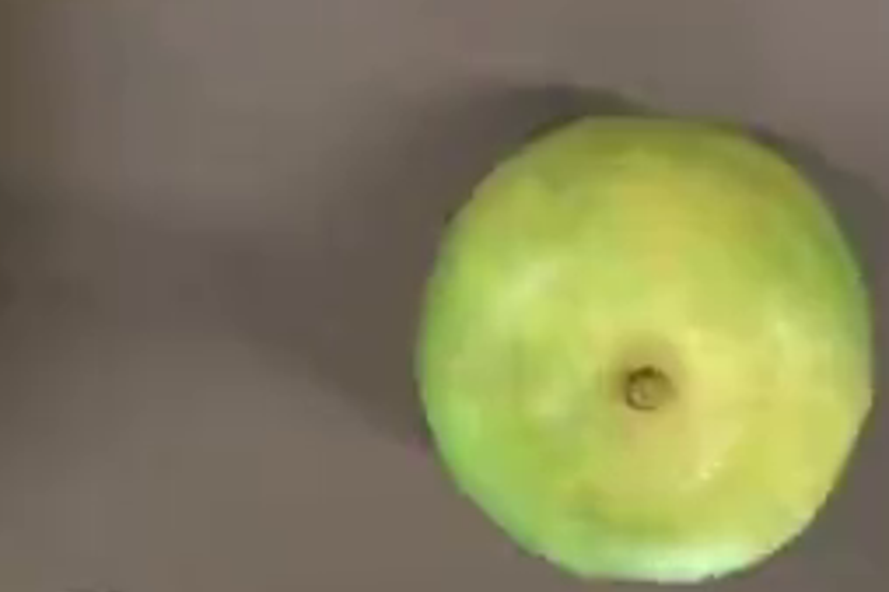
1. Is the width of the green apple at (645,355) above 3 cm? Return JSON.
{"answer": true}
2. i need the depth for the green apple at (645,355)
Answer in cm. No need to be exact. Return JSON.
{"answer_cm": 22}
